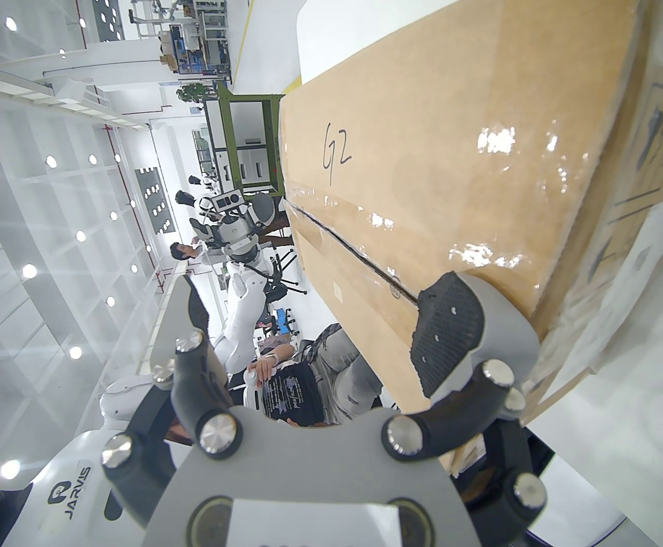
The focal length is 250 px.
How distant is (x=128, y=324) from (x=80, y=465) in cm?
658.0

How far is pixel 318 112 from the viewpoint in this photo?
0.597 feet

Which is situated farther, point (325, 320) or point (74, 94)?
point (74, 94)

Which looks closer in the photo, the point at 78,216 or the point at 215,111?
the point at 215,111

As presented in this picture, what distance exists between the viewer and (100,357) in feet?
14.980

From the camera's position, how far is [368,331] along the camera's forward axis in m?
0.196

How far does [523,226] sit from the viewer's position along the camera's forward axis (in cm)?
6.7

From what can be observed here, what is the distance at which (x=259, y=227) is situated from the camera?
459mm

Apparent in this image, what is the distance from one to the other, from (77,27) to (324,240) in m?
8.328

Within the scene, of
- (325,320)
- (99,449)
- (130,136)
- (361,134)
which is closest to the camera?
(361,134)

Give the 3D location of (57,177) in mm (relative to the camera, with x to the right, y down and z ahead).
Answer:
(-5052, -1732, 4397)

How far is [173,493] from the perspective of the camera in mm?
46

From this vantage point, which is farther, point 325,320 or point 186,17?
point 186,17

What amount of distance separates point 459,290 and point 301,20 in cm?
74.0

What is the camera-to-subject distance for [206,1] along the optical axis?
4.087 m

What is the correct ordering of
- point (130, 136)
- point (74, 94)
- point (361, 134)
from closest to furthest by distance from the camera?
1. point (361, 134)
2. point (74, 94)
3. point (130, 136)

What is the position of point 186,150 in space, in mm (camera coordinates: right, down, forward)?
(-3232, -2790, 5789)

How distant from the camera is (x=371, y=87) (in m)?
0.118

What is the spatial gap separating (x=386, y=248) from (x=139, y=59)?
759.7 centimetres

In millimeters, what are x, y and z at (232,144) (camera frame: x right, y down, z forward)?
(-623, -856, 1698)

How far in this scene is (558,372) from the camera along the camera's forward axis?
10.6cm

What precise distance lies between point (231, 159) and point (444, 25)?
6.389 ft

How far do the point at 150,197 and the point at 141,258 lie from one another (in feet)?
5.142
